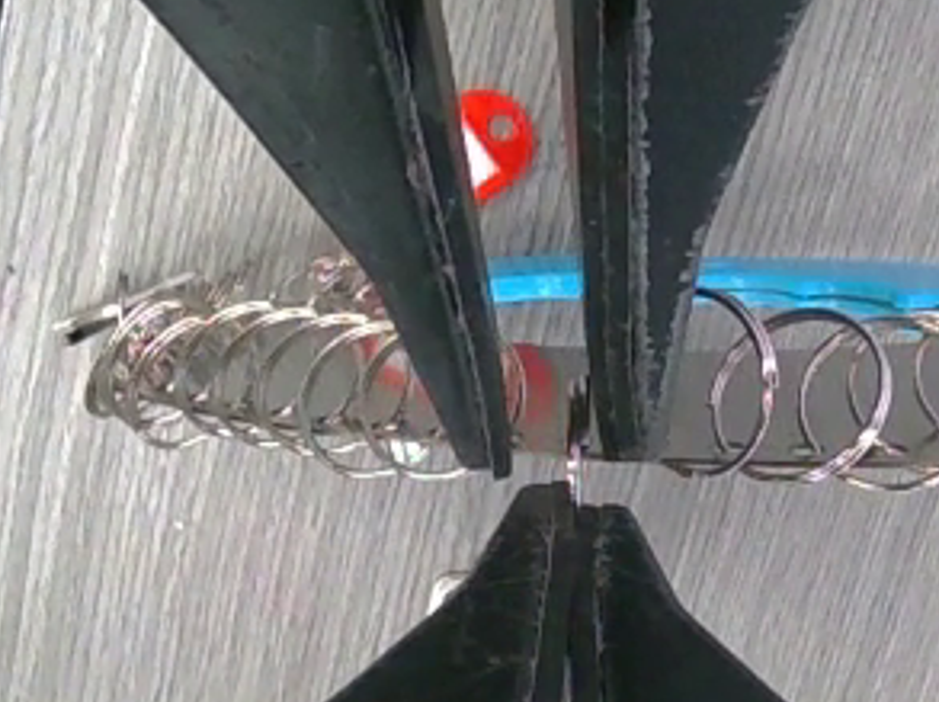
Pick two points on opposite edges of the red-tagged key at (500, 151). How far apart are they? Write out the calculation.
Physical size ≈ 2.1 cm
Edges: (493, 91), (505, 186)
Size in the image = √((505 − 493)² + (186 − 91)²) = 96 px
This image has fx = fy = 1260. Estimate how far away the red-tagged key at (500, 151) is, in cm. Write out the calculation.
Distance = focal length × physical size ÷ size in the image = 1260 × 2.1 ÷ 96 = 27.6 cm
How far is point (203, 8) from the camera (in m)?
0.084
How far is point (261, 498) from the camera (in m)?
0.293
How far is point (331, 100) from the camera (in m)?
0.093
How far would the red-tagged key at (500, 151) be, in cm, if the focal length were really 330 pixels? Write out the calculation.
Distance = focal length × physical size ÷ size in the image = 330 × 2.1 ÷ 96 = 7.2 cm
